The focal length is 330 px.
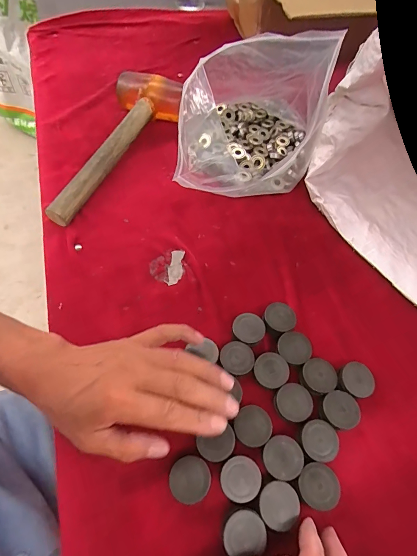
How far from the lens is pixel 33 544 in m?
0.312

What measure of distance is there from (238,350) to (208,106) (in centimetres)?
30.4

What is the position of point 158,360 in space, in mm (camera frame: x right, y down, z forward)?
(-40, 66, 265)

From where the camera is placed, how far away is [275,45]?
1.131 ft

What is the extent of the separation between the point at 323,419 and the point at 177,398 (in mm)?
136

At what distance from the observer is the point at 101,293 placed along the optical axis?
14.22 inches

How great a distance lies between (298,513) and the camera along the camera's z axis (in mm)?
258

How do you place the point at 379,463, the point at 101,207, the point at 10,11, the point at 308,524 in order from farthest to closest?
the point at 10,11
the point at 101,207
the point at 379,463
the point at 308,524

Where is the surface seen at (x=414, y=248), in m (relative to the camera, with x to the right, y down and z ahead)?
(0.251, -0.035, 0.403)

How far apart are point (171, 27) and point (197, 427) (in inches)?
28.89

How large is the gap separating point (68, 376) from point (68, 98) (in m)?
0.470

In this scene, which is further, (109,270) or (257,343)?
(109,270)

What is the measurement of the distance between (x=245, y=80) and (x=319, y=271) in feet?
0.871

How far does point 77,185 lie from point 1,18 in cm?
134.4

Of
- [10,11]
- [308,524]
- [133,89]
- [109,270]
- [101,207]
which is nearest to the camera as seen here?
[308,524]

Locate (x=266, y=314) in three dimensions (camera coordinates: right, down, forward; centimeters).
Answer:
(6.1, 3.8, 34.4)

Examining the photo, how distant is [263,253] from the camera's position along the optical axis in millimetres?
399

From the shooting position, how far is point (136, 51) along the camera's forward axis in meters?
0.625

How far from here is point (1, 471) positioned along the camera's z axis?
13.86 inches

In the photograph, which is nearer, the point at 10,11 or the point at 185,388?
the point at 185,388

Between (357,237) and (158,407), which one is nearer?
(158,407)

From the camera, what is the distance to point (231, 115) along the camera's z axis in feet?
1.681

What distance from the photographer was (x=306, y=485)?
0.881 feet
